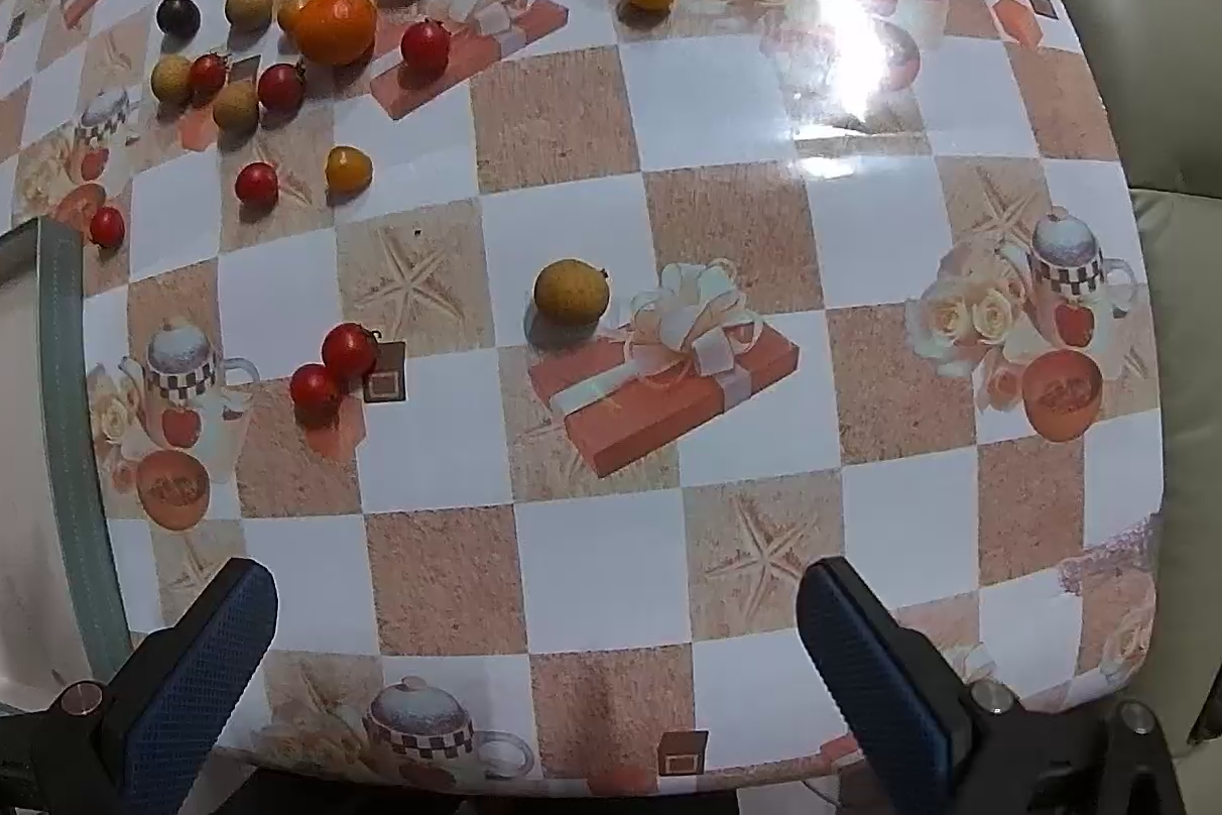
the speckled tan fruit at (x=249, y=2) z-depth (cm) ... 24.5
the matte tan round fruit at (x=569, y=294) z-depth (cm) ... 21.9
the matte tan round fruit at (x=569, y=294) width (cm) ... 2.7
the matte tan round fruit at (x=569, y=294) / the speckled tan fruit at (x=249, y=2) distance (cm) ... 22.5
